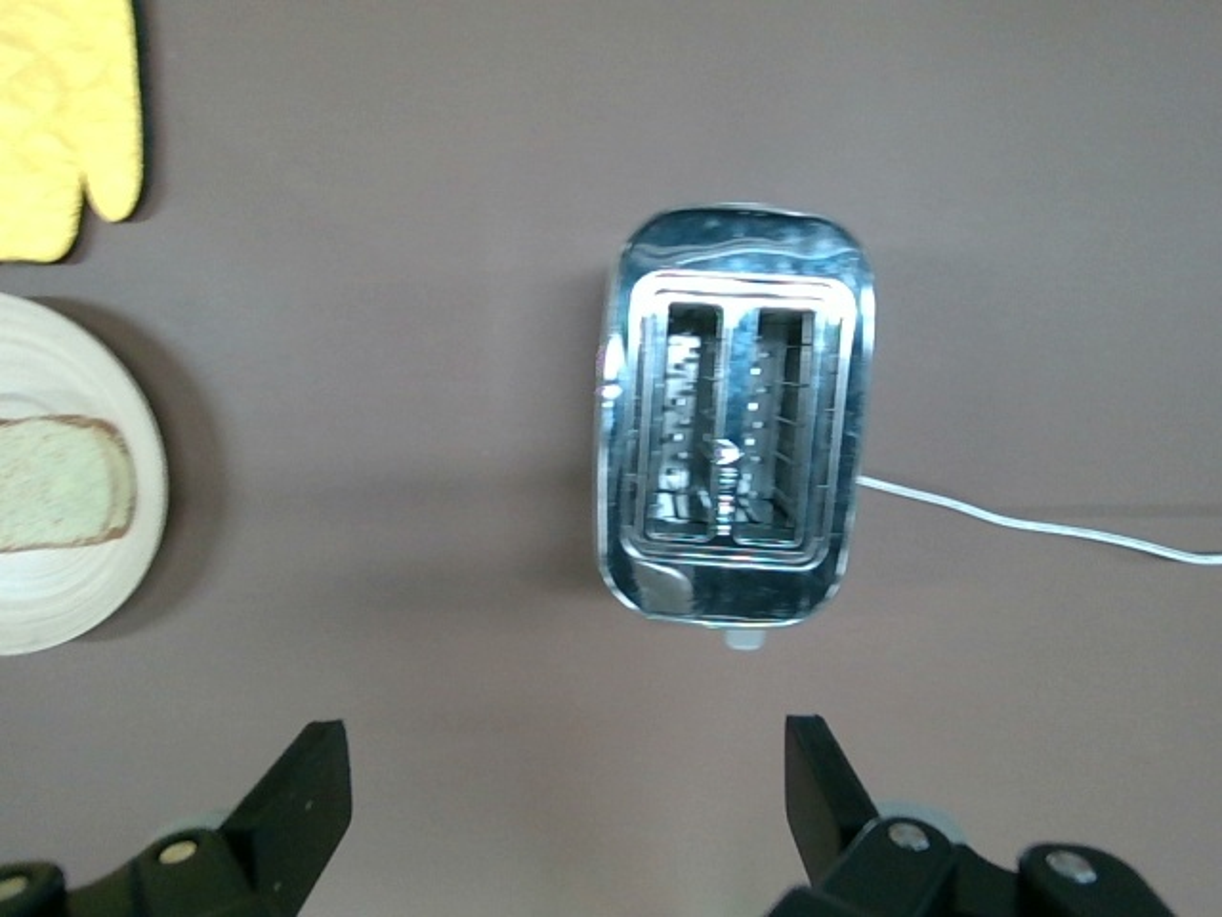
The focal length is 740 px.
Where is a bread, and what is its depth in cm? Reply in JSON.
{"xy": [65, 463], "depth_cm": 61.2}
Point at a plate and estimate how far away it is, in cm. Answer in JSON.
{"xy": [58, 371], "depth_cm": 60.3}
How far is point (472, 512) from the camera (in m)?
0.625
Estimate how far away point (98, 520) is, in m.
0.615
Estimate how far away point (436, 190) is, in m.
0.591
